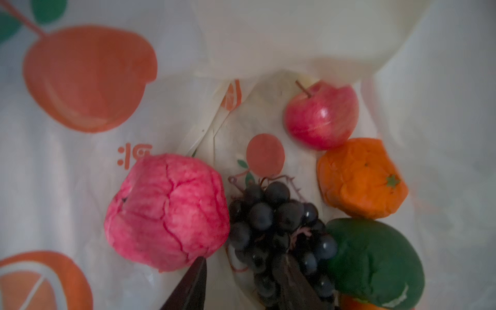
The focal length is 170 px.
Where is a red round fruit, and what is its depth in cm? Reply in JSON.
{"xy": [320, 115], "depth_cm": 16.0}
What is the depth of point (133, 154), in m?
0.145
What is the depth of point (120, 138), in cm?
14.4
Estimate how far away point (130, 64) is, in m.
0.150
